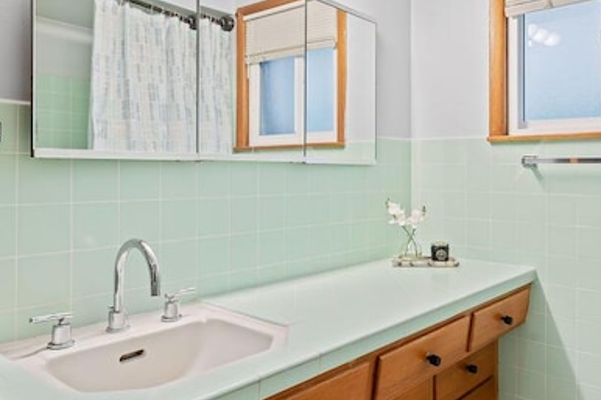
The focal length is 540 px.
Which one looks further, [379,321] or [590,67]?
[590,67]

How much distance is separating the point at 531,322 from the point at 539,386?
0.84ft

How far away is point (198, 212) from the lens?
173cm

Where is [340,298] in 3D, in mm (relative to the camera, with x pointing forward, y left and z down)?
(1728, -130, 308)

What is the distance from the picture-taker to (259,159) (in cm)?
189

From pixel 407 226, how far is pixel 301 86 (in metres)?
0.86

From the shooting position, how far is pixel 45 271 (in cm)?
143

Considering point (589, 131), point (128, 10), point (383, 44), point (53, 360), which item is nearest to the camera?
point (53, 360)

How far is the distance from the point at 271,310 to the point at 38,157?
2.35 ft

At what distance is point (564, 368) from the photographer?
207cm

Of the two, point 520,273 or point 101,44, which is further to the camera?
point 520,273

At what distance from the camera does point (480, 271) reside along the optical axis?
207 cm

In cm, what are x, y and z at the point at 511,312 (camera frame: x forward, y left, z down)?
(199, -80, 42)

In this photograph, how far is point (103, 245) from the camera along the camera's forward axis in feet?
4.98

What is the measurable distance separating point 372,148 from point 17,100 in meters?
1.36

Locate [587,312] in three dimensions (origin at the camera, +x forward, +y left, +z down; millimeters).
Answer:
(1985, -1102, 431)

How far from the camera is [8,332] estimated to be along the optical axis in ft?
4.54

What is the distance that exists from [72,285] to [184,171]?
1.43ft

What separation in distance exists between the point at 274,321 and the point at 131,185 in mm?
545

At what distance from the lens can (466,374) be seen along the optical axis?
200 cm

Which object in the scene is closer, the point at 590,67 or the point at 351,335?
the point at 351,335

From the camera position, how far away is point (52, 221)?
56.2 inches

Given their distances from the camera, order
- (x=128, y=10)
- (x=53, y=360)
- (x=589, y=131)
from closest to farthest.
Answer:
1. (x=53, y=360)
2. (x=128, y=10)
3. (x=589, y=131)
